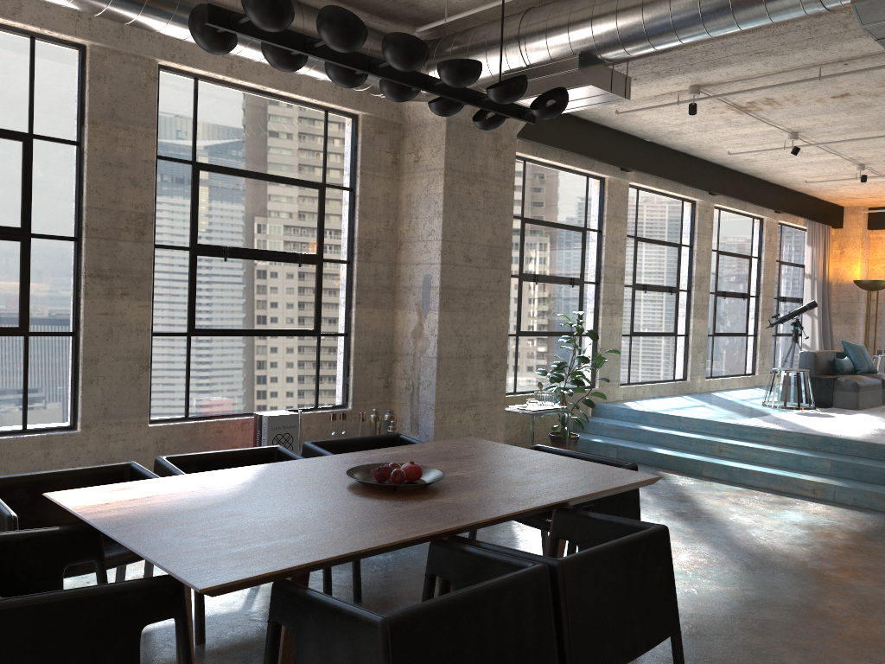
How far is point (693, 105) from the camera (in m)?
7.054
